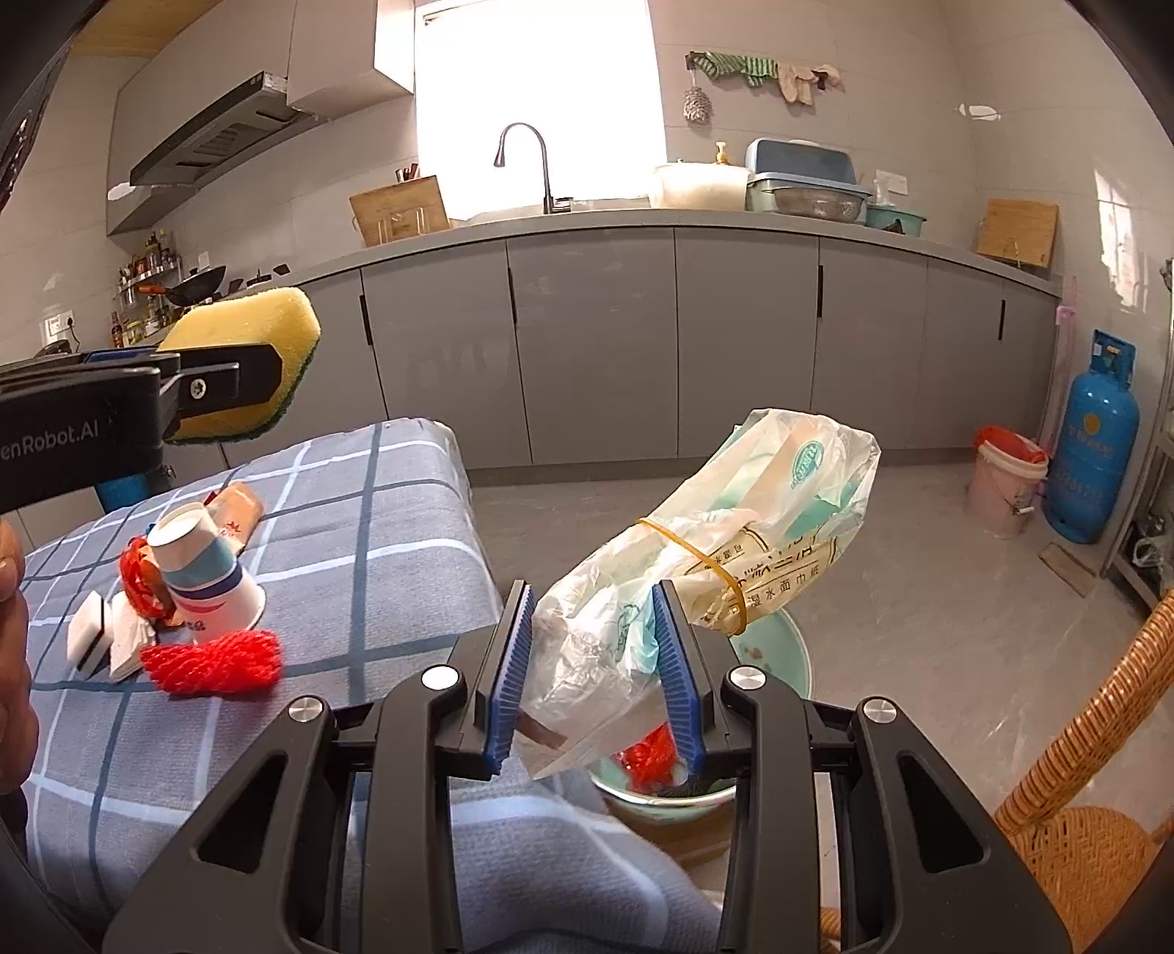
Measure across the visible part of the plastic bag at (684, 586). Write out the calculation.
True size: about 4.5 cm
Endpoints: (629, 527), (727, 633)
Size in pixels = sqrt((727 - 629)^2 + (633 - 527)^2) = 144 px
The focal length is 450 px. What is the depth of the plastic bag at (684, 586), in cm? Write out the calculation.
Depth = focal length * true size / size in pixels = 450 * 4.5 / 144 = 14.1 cm
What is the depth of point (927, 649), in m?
0.68
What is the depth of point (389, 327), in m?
1.12
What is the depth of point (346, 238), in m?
1.46
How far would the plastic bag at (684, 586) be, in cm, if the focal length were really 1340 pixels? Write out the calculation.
Depth = focal length * true size / size in pixels = 1340 * 4.5 / 144 = 41.9 cm
